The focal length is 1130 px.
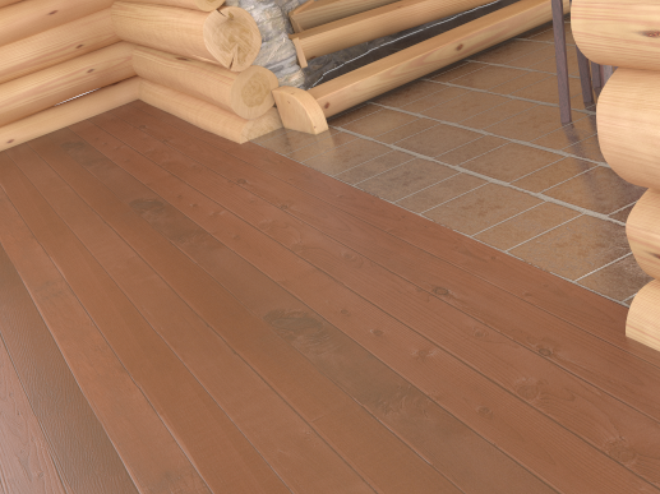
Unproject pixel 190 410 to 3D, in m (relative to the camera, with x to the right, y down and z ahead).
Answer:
(-0.51, 0.60, 4.23)

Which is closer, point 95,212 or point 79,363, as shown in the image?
point 79,363

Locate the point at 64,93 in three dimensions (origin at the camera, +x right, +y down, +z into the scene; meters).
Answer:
(-2.33, -1.35, 10.30)

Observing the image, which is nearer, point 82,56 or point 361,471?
point 361,471

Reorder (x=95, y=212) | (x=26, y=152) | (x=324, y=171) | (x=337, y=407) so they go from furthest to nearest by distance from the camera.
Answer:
(x=26, y=152) > (x=95, y=212) > (x=324, y=171) > (x=337, y=407)

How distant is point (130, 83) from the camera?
34.6 ft

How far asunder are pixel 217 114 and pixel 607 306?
4.85 metres

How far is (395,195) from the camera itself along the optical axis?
576 centimetres

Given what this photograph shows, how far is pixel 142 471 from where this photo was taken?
12.8 ft

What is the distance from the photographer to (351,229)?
5502 mm

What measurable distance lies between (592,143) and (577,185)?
1.80ft

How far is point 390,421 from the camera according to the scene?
12.0ft

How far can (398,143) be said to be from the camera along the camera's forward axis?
6.61 m

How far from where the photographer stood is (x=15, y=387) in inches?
196

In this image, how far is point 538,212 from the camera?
494cm

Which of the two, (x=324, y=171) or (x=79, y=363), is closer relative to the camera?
(x=79, y=363)

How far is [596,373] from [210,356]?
1724mm

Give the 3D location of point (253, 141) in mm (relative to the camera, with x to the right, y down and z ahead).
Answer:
(-510, -712, 7740)

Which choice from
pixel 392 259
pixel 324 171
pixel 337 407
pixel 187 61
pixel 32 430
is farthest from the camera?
pixel 187 61

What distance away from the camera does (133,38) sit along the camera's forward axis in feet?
32.2

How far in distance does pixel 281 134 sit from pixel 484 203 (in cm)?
268

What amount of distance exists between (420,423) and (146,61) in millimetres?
6971

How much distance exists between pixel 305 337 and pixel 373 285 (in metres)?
0.44
